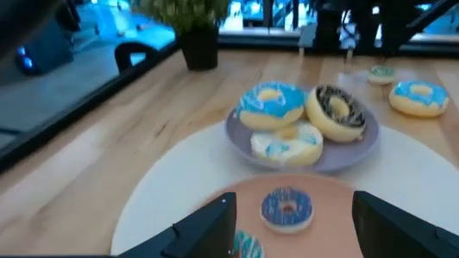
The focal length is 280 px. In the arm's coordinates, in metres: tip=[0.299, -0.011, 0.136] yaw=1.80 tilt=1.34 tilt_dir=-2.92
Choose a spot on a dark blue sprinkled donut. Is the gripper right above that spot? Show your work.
Dark blue sprinkled donut: pixel (287, 209)
Spot straight below the gripper: below the image
Error right in the image ≈ 0.004 m
Error up in the image ≈ 0.106 m
Image right, in the arm's axes = (cos(yaw), sin(yaw)) = (cos(1.80), sin(1.80)) = (-0.227, 0.974)
Image up, in the arm's axes = (-sin(yaw), cos(yaw)) = (-0.974, -0.227)
Move = error right × image right + error up × image up = 0.004 × (-0.227, 0.974) + 0.106 × (-0.974, -0.227) = (-0.104, -0.020) m
Target = tip + move = (0.299, -0.011) + (-0.104, -0.020) = (0.195, -0.031) m
Distance to move = √((-0.104)² + (-0.020)²) = 0.106 m
Lined up (within 0.02 m)? 0.106 ≥ 0.02, so no
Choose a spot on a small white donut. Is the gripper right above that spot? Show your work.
Small white donut: pixel (289, 146)
Spot straight below the gripper: below the image
Error right in the image ≈ 0.010 m
Error up in the image ≈ 0.183 m
Image right, in the arm's axes = (cos(yaw), sin(yaw)) = (cos(1.80), sin(1.80)) = (-0.227, 0.974)
Image up, in the arm's axes = (-sin(yaw), cos(yaw)) = (-0.974, -0.227)
Move = error right × image right + error up × image up = 0.010 × (-0.227, 0.974) + 0.183 × (-0.974, -0.227) = (-0.181, -0.032) m
Target = tip + move = (0.299, -0.011) + (-0.181, -0.032) = (0.118, -0.043) m
Distance to move = √((-0.181)² + (-0.032)²) = 0.184 m
Lined up (within 0.02 m)? 0.184 ≥ 0.02, so no
